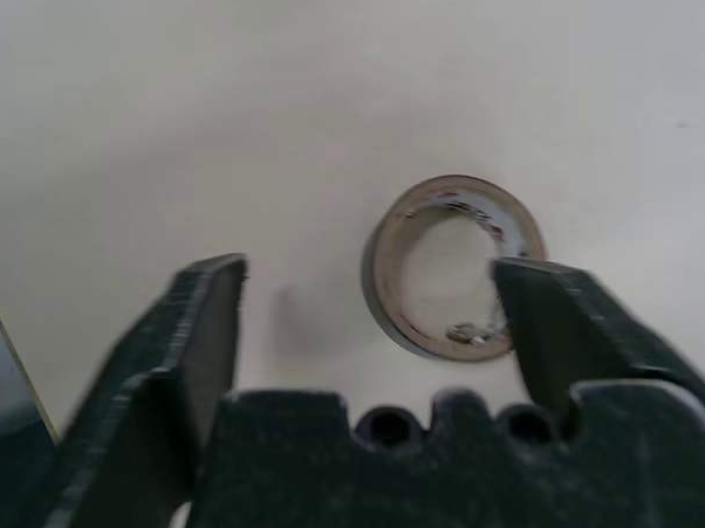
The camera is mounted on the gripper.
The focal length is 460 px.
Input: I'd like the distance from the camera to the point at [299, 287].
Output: about 12.6 cm
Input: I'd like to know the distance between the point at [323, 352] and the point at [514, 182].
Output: about 7.7 cm
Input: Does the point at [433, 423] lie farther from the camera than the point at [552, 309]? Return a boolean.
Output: false
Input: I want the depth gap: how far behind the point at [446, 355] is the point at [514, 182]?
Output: about 2.6 cm
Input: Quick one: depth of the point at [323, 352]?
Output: about 12.3 cm
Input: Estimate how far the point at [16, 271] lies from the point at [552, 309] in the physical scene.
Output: about 12.8 cm
